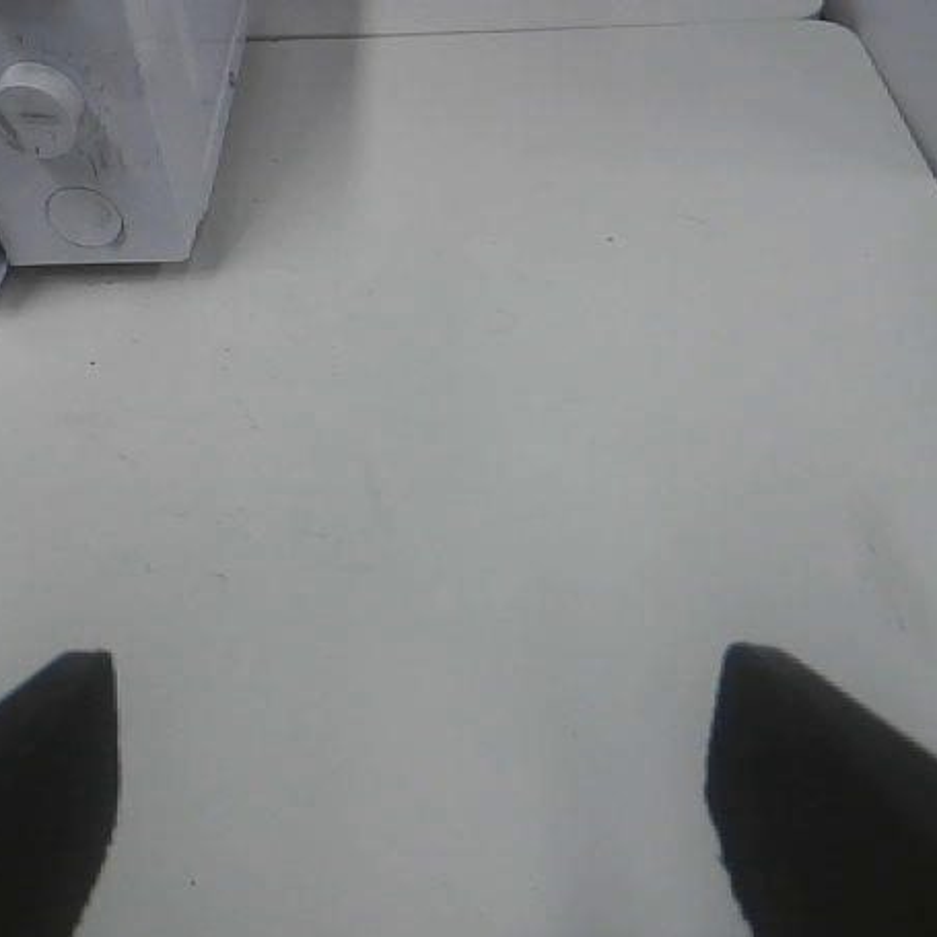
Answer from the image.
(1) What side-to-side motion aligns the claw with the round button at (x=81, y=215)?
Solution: Just about 152 mm left.
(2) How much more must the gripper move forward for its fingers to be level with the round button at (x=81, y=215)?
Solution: 409 mm.
